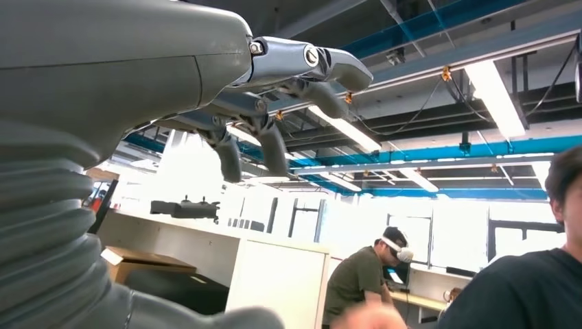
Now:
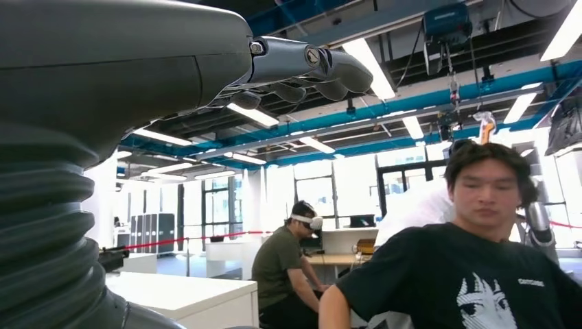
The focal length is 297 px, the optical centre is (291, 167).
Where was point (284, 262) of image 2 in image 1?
[363, 282]
